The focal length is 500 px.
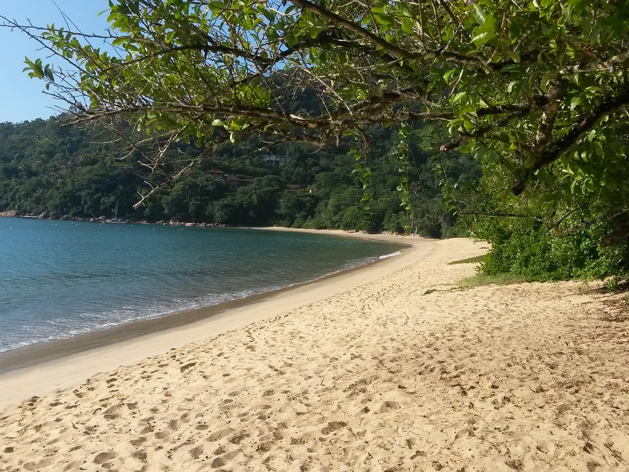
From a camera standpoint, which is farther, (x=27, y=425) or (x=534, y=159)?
(x=27, y=425)

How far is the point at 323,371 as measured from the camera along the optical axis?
18.7 feet

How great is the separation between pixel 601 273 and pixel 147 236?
5433 cm

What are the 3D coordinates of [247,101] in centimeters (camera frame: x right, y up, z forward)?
(-46, 94, 356)

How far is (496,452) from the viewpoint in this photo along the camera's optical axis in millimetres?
3391

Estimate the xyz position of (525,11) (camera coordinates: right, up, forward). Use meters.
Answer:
(0.98, 1.04, 2.27)

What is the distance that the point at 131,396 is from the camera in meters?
5.78

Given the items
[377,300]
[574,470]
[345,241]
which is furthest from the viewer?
[345,241]

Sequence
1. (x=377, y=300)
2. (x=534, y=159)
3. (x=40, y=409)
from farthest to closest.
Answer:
1. (x=377, y=300)
2. (x=40, y=409)
3. (x=534, y=159)

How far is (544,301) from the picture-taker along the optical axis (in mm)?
9007

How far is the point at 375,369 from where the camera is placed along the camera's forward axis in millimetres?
5522

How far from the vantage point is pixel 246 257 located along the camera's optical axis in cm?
3373

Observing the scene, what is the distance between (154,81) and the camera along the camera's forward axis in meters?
3.42

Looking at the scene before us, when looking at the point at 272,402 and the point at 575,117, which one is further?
the point at 272,402

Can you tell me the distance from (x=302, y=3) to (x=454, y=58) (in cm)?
82

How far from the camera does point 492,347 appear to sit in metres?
5.95

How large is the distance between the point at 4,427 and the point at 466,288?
9.48m

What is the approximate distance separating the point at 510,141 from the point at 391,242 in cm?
5253

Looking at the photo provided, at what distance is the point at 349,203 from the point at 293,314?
6106 cm

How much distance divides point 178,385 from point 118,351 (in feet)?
14.6

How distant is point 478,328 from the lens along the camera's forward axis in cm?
709

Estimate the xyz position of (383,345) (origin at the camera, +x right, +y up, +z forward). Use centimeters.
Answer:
(92, -144, 659)

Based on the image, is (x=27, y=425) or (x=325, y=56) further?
(x=27, y=425)
